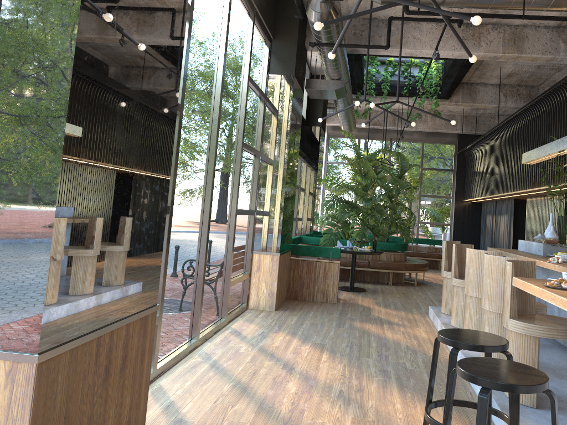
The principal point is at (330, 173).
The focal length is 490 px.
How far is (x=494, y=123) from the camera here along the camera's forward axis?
45.8ft

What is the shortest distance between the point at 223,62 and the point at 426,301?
5.53 m

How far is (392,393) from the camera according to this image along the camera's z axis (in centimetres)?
388

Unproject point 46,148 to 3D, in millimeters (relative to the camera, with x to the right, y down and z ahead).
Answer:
(-1082, -94, 1872)

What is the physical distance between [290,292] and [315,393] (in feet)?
13.0

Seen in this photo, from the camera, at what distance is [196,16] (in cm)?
428

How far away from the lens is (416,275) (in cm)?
1032

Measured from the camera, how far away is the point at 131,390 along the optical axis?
8.43ft

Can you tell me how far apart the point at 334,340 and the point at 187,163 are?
2540mm

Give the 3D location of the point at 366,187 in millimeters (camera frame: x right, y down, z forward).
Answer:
(814, 320, 11146)

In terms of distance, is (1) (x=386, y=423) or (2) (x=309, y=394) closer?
(1) (x=386, y=423)

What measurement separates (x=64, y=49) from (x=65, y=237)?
0.73m

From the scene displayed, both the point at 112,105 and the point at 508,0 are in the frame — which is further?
the point at 508,0

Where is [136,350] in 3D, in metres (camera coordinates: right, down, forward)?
(-1.02, 0.94, 2.60)

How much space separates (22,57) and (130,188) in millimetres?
760

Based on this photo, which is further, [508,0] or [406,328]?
[406,328]

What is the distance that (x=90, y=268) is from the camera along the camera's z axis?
2112 millimetres

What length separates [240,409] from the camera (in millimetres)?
3345

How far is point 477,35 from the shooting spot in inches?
296

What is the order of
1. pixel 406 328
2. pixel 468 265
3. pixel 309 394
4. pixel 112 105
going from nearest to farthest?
1. pixel 112 105
2. pixel 309 394
3. pixel 468 265
4. pixel 406 328

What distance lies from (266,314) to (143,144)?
14.5ft

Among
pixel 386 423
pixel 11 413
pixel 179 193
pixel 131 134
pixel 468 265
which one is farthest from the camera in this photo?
pixel 468 265

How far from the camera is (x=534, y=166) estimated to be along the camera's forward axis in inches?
334
